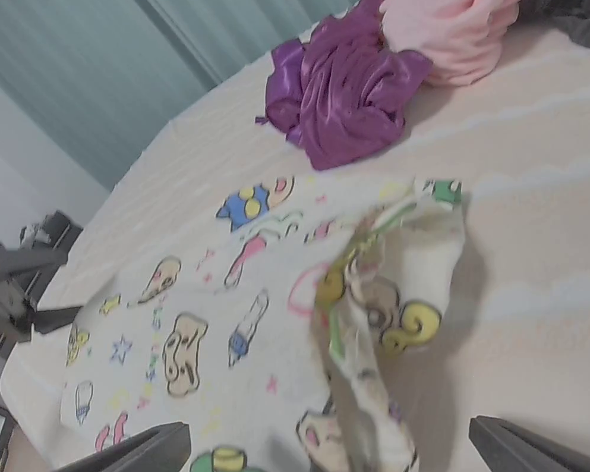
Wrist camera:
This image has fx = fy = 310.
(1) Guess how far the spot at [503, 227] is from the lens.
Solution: 137mm.
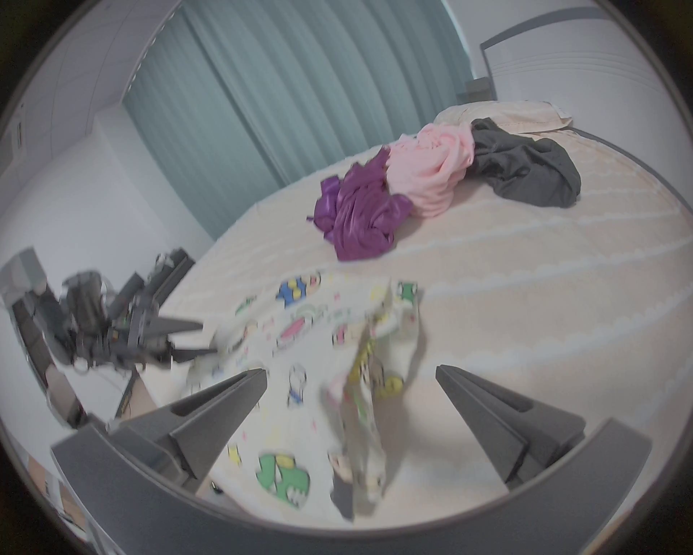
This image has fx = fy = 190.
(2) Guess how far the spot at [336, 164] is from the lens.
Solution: 1045mm.
